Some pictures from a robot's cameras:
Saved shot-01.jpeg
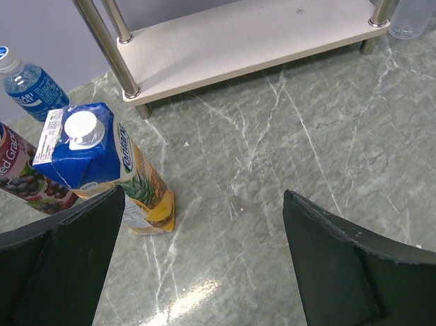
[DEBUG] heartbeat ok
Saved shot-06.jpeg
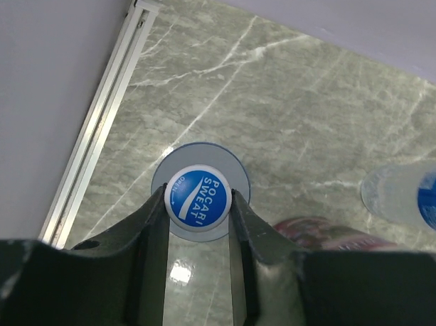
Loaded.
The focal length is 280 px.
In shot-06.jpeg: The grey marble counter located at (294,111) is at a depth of 339 millimetres.
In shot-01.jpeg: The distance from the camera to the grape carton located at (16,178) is 362 millimetres.
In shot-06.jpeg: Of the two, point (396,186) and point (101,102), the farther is point (101,102).
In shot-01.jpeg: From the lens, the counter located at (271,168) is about 461 millimetres away.
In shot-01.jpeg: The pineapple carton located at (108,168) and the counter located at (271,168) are 277 millimetres apart.
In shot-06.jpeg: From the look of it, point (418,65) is 336 millimetres from the camera.
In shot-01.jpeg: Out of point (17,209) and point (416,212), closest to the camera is point (416,212).
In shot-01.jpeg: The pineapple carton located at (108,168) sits 261 millimetres from the camera.
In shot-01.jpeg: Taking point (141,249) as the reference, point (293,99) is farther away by 102 millimetres.
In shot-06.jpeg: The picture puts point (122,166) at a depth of 332 millimetres.
